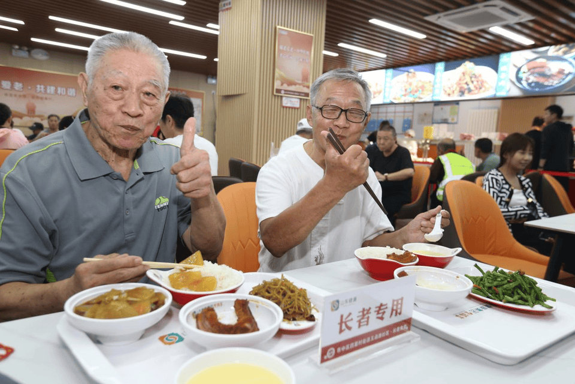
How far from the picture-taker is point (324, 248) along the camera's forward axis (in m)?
1.83

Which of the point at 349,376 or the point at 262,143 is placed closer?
the point at 349,376

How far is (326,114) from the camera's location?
1.77m

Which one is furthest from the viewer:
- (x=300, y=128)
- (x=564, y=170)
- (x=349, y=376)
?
(x=564, y=170)

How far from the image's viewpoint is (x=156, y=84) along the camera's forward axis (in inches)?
52.7

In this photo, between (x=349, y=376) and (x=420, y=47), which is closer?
(x=349, y=376)

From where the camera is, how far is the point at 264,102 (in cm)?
570

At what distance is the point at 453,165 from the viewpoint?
16.7ft

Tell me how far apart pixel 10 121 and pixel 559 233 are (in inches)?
236

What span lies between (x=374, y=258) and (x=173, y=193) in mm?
864

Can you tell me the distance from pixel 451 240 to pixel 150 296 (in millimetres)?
2093

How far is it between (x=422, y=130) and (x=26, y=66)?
1150cm

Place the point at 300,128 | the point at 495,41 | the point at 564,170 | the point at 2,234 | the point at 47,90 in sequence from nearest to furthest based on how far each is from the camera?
the point at 2,234 < the point at 300,128 < the point at 564,170 < the point at 495,41 < the point at 47,90

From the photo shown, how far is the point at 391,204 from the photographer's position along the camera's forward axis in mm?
5203

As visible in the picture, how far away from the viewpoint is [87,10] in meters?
7.25

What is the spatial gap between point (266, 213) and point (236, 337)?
3.13 feet

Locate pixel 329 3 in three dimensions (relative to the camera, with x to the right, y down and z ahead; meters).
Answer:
(0.70, -3.18, 6.41)

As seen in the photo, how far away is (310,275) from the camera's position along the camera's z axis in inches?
54.5

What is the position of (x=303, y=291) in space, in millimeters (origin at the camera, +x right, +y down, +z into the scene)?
(44, 265, 1011)

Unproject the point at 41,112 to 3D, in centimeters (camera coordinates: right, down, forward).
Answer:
(-719, -232, 1111)

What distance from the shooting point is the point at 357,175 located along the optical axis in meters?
1.43

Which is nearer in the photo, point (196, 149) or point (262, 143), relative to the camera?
point (196, 149)

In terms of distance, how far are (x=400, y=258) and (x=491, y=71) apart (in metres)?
9.52
